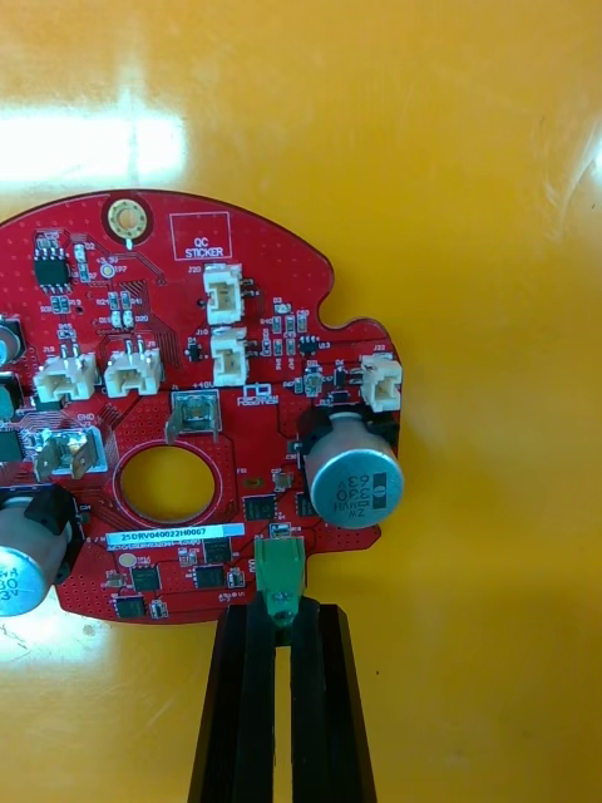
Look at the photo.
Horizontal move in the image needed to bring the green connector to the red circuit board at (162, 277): left.
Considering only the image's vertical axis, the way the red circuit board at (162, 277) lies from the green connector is up.
